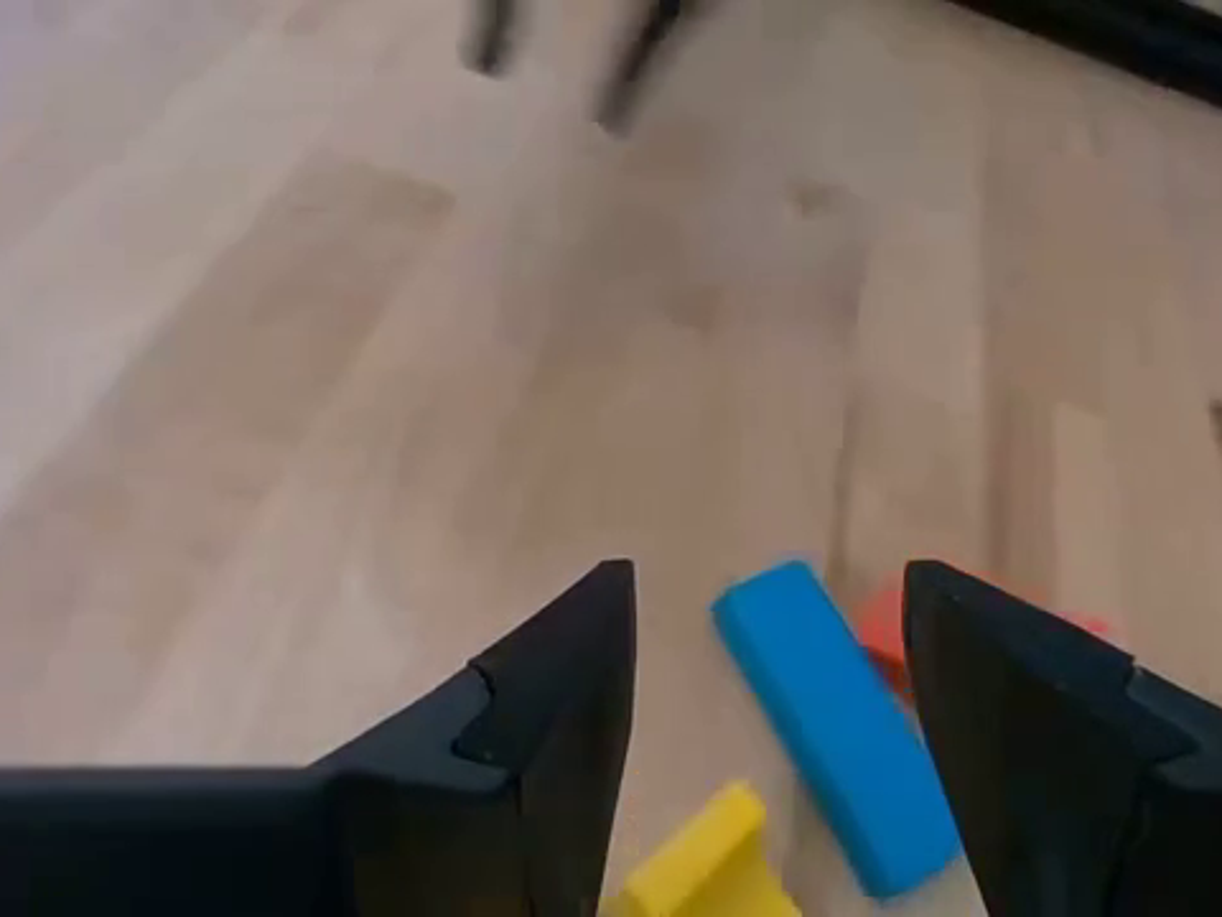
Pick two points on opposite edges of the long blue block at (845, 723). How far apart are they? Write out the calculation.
Real span ≈ 2.7 cm
Edge pixels: (791, 754), (891, 698)
Span in pixels = √((891 - 791)² + (754 - 698)²) = 115 px
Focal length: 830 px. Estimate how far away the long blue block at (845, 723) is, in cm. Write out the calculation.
Depth = focal length × real span / span in pixels = 830 × 2.7 / 115 = 19.5 cm
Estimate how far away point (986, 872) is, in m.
0.082
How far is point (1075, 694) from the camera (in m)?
0.068
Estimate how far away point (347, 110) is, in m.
0.277
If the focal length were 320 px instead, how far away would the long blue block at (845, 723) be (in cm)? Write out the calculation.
Depth = focal length × real span / span in pixels = 320 × 2.7 / 115 = 7.5 cm
